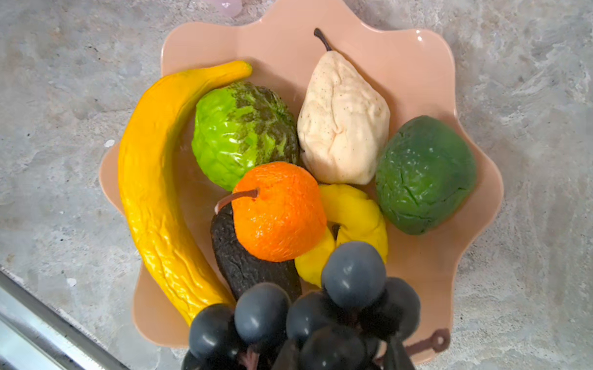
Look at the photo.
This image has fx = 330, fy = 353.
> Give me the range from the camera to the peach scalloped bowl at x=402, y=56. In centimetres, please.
The peach scalloped bowl at x=402, y=56 sits about 22 cm away.
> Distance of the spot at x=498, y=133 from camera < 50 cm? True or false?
true
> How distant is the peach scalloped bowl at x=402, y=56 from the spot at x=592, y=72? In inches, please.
Approximately 7 in.
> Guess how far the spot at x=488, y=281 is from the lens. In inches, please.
The depth is 10 in.
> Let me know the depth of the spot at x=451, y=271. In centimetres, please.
Looks like 20 cm.
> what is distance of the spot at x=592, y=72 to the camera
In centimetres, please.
The spot at x=592, y=72 sits about 24 cm away.
